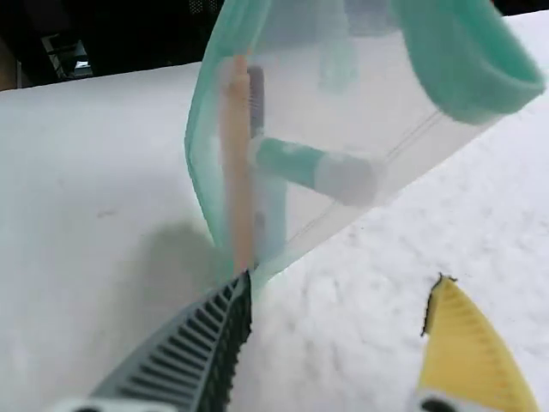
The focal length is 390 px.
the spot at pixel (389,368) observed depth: 23.9 cm
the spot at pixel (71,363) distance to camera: 23.0 cm
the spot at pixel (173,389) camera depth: 8.1 cm
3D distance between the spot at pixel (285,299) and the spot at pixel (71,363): 13.4 cm
